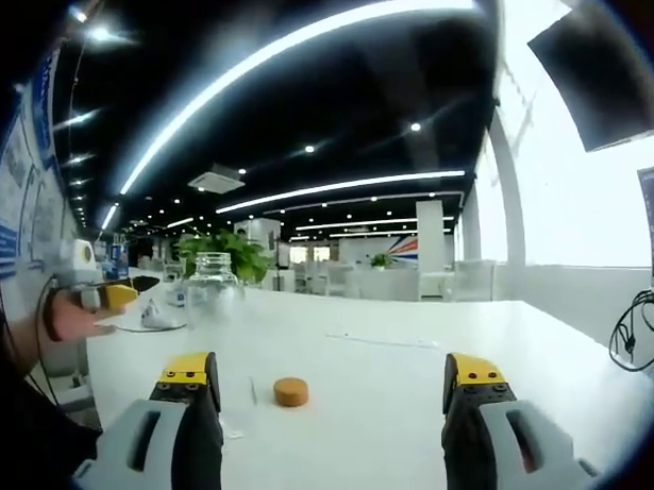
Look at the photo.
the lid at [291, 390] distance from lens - 25.6 cm
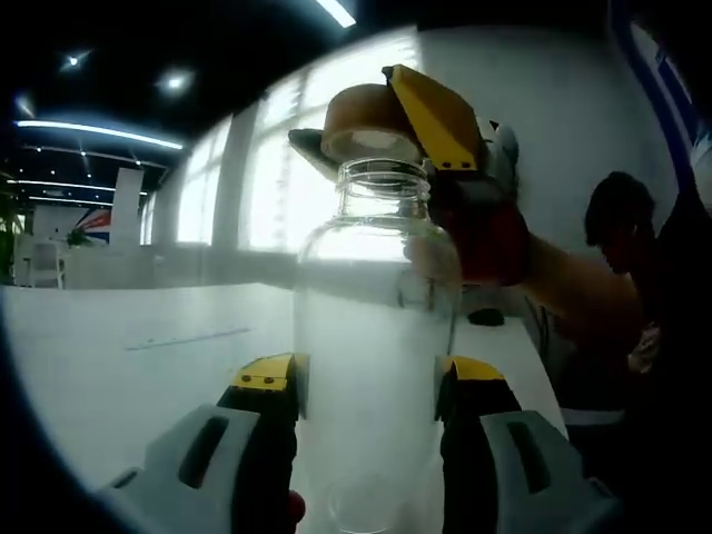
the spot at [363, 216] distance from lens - 8.6 cm
